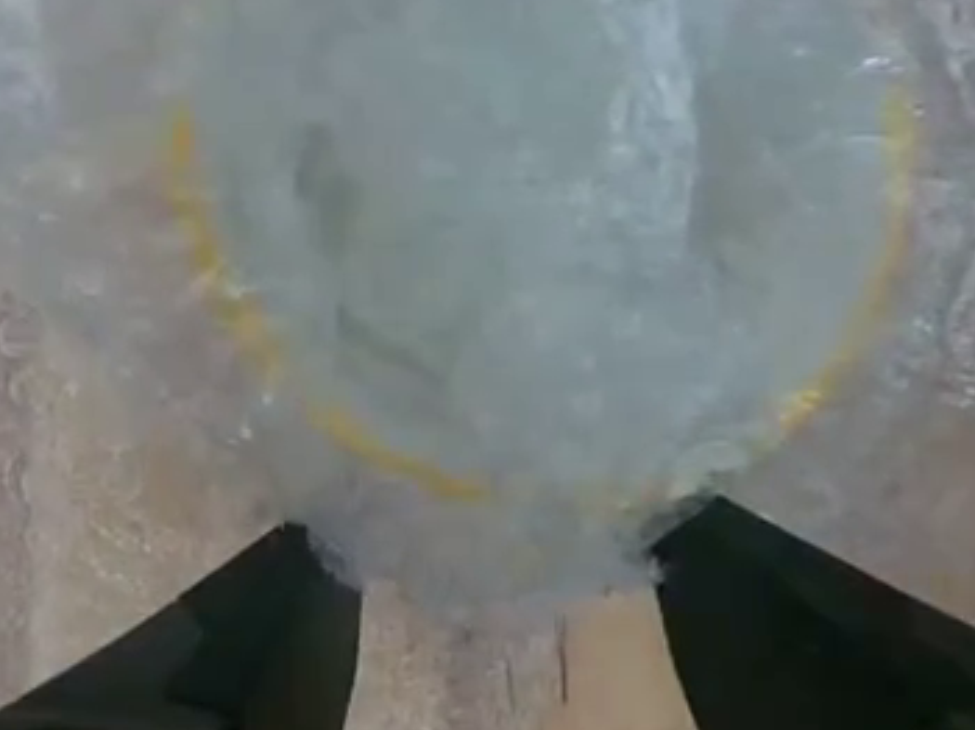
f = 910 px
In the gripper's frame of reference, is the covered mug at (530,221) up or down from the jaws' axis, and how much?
up by 3.0 centimeters
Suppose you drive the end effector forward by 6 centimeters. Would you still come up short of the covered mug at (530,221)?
no
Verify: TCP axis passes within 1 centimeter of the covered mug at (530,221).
no
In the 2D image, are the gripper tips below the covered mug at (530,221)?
yes
